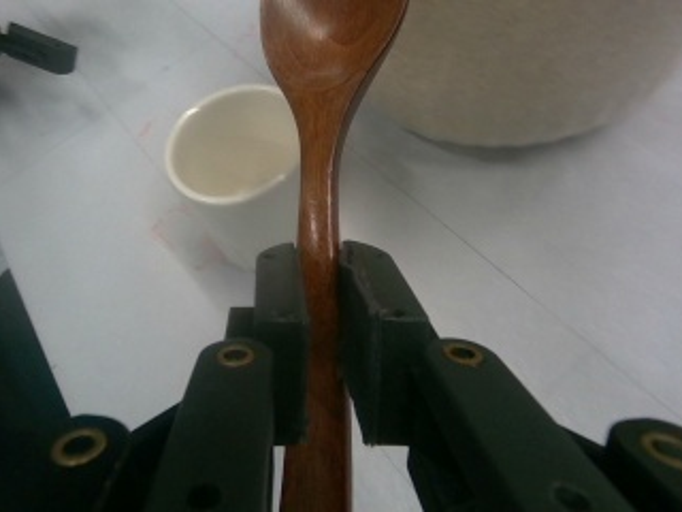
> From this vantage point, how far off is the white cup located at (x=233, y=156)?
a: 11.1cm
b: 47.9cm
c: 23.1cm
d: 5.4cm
c
